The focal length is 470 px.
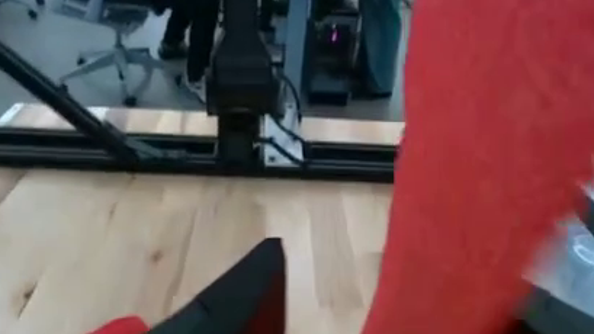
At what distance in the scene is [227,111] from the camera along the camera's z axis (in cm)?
58.3

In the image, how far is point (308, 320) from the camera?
427mm

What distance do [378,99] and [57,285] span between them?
2.66 metres

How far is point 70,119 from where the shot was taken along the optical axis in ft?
1.89

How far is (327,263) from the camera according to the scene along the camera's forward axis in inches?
19.45

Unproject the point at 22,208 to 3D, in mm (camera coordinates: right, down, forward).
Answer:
(-312, 47, 535)

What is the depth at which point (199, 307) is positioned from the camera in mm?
70

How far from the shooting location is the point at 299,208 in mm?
576

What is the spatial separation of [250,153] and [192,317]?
550 mm

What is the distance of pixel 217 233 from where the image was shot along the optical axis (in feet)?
1.72

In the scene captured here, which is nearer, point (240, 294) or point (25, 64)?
point (240, 294)

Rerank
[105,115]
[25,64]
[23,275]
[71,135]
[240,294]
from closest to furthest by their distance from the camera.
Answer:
[240,294] → [23,275] → [25,64] → [71,135] → [105,115]

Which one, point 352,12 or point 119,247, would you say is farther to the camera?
point 352,12

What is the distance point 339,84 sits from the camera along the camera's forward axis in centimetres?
281.7

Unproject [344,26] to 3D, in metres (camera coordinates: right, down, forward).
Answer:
(0.281, -0.811, 2.728)

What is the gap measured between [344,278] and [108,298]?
0.23 meters

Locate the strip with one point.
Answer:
(503, 173)

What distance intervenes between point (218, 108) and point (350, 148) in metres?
0.20
